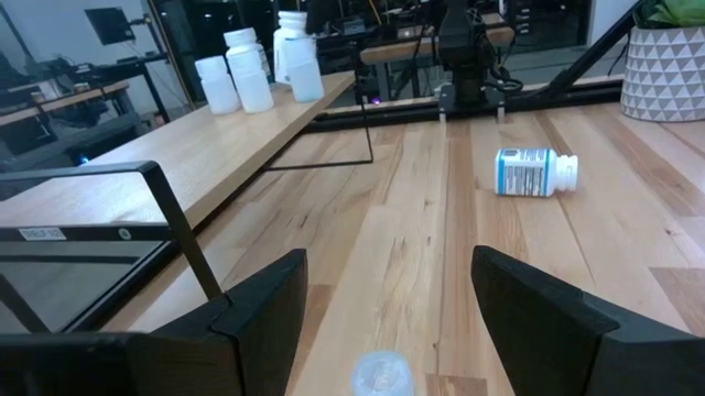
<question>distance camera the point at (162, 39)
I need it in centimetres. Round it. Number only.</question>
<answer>341</answer>
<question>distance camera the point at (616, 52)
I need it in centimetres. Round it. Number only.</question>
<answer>68</answer>
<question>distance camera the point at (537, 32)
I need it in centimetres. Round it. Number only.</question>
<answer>342</answer>
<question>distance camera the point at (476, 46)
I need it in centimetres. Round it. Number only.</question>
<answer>62</answer>
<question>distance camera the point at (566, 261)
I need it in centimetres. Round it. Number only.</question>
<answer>31</answer>
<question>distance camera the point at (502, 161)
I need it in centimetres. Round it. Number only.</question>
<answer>41</answer>
